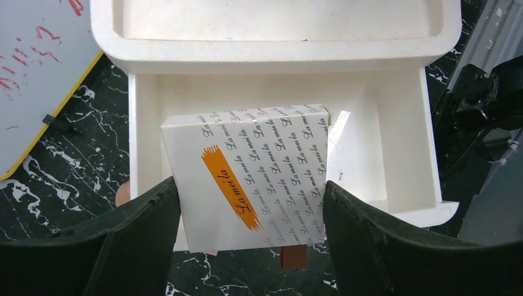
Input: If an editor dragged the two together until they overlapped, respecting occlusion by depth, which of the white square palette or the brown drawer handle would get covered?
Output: the brown drawer handle
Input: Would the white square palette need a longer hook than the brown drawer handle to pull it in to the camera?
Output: no
